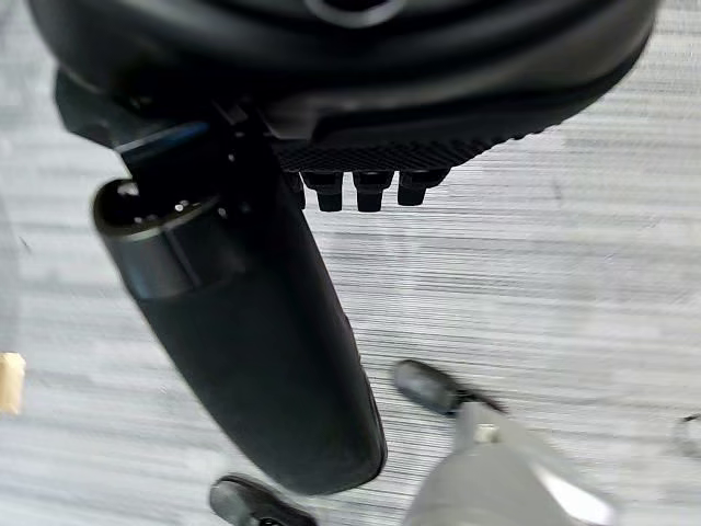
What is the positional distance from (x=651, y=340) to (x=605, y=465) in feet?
0.75

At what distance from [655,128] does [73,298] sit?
1.18m

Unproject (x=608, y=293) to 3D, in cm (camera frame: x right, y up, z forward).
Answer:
(45.4, -3.3, 57.8)

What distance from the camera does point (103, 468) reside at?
0.65 metres

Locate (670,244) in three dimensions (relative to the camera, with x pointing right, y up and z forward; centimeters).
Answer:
(56.0, 5.1, 57.0)

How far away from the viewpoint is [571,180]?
1.952 feet

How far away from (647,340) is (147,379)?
3.038 ft

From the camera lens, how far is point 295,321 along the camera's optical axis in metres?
0.07

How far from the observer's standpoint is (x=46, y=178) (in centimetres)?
74.4

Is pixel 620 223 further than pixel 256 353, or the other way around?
pixel 620 223

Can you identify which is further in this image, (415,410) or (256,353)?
(415,410)

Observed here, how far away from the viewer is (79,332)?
68.5 centimetres

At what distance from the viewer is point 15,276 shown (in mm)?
721

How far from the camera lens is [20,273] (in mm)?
721

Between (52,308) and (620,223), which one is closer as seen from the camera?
(620,223)

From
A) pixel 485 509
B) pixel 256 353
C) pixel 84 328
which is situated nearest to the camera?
pixel 256 353

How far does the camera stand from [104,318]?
26.86 inches

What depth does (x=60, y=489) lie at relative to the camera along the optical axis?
0.65 metres

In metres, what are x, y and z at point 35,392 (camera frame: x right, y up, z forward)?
(-0.654, -0.247, 0.681)

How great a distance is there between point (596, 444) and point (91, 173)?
1132mm

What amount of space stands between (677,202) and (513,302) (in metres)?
0.34

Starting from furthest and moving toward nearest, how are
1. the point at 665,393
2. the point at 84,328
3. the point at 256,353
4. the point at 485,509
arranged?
1. the point at 84,328
2. the point at 665,393
3. the point at 485,509
4. the point at 256,353

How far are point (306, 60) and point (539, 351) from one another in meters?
0.65
